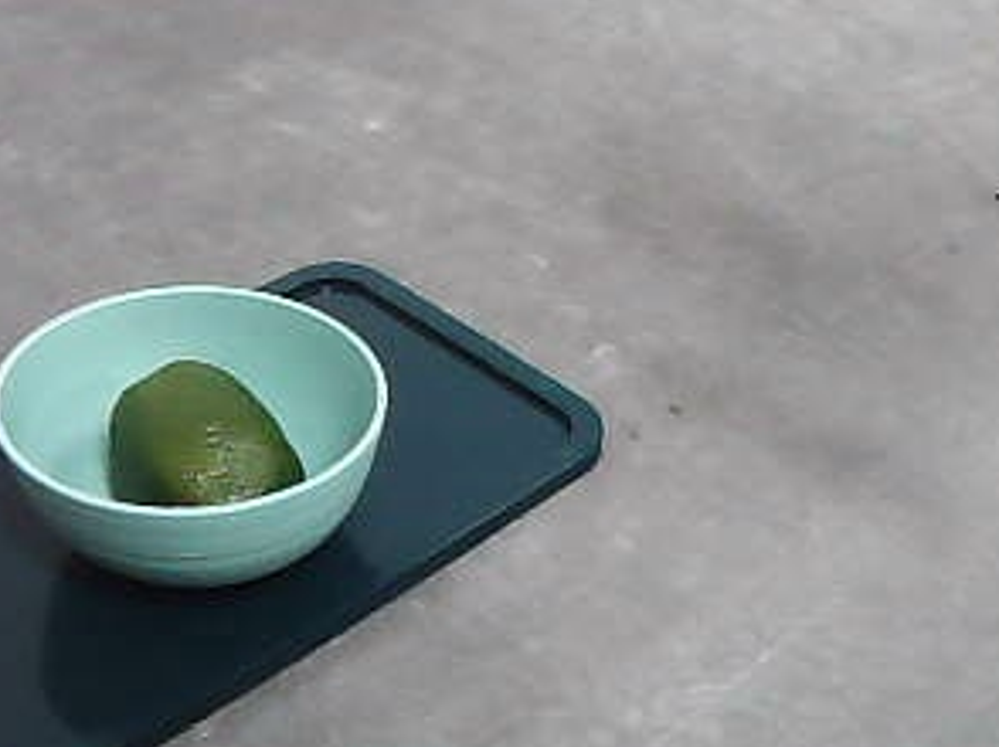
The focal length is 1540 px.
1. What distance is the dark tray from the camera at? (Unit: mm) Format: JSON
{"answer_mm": 583}
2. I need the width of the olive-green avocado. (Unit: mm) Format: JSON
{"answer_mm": 54}
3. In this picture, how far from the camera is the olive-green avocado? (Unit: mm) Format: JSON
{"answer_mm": 495}
